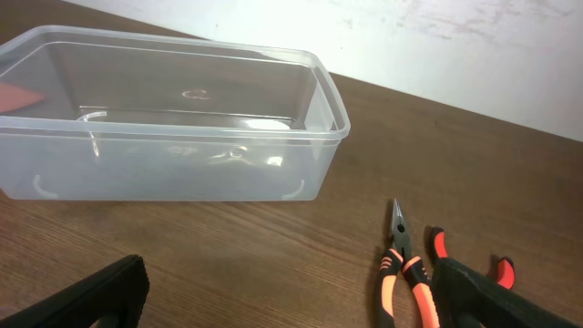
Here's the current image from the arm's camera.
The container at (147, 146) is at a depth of 235 mm.
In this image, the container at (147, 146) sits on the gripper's left.
